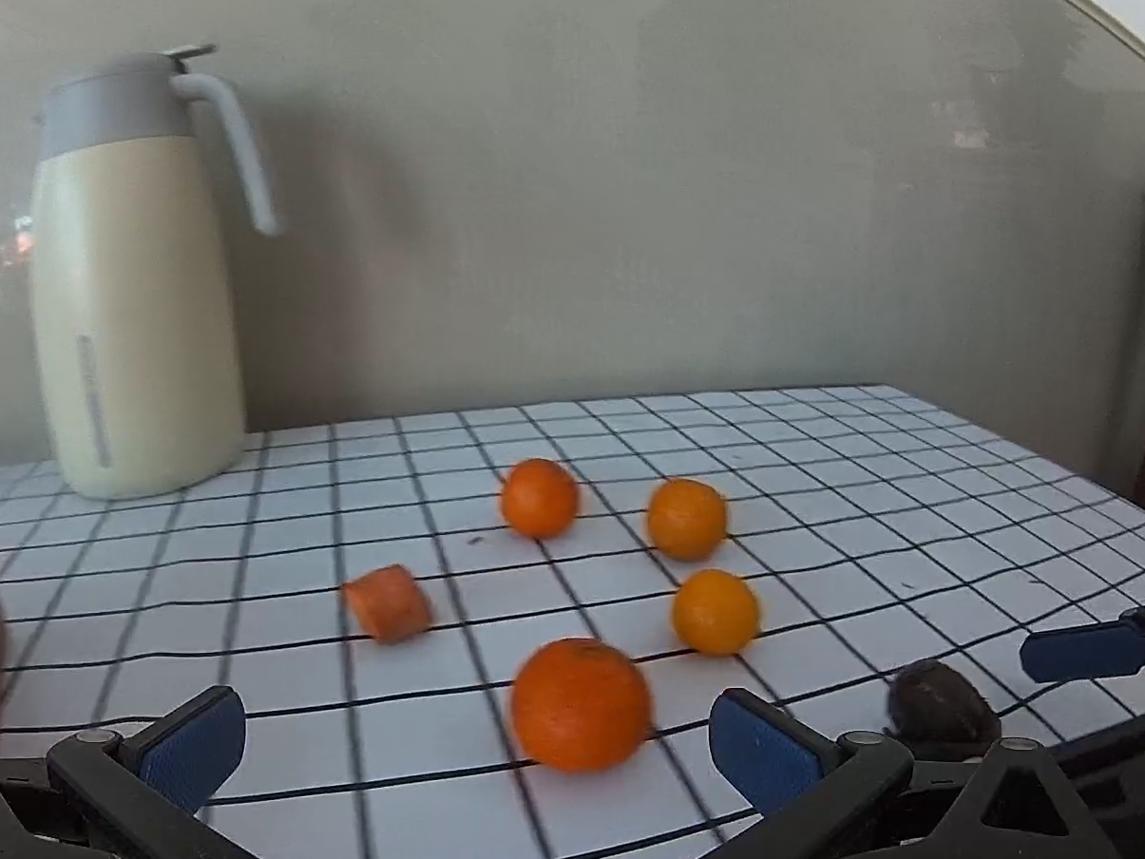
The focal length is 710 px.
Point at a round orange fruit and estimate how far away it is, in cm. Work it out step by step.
Position in the image: (688, 511)
Edges: (646, 519), (727, 519)
Span in the image = 727 - 646 = 81 px
Actual span ≈ 3.8 cm
Distance from the camera = focal length · actual span / span in the image = 710 · 3.8 / 81 = 33.3 cm
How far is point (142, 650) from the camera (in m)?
0.266
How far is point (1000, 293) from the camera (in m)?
0.640
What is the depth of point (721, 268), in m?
0.572
